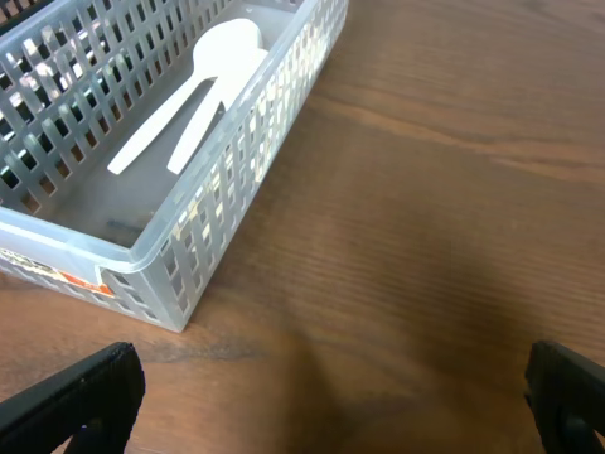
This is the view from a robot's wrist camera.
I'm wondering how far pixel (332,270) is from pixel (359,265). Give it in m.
Estimated: 0.016 m.
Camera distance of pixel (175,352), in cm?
About 20.1 cm from the camera.
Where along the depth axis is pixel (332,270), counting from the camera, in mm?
231 mm from the camera.
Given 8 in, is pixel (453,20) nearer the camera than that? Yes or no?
no
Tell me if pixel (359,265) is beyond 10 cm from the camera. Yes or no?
yes
